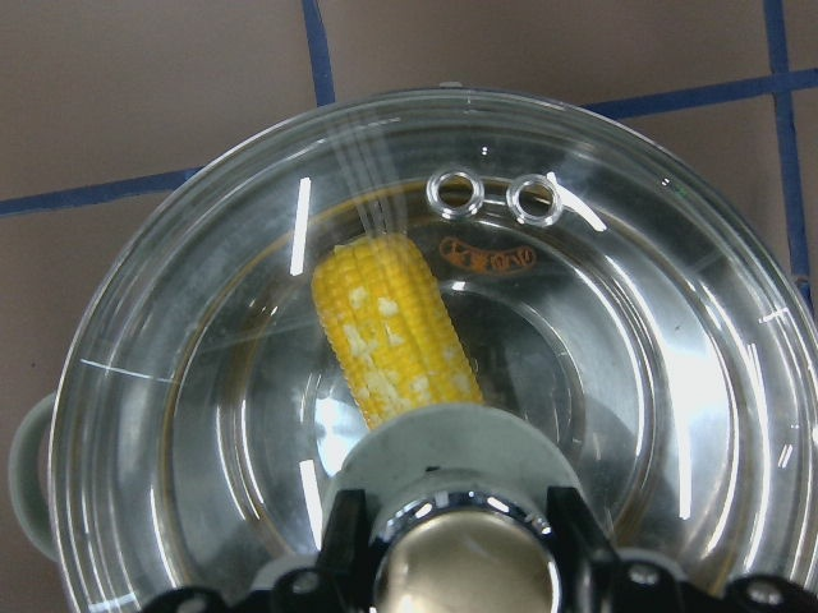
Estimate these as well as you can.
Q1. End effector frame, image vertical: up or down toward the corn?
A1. up

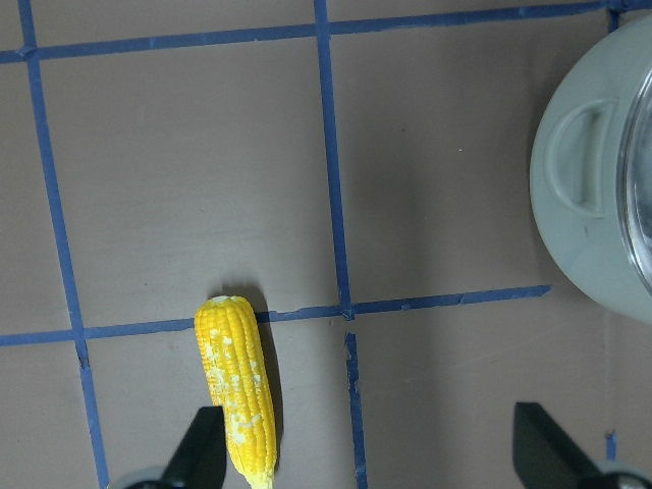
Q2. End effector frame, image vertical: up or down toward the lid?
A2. up

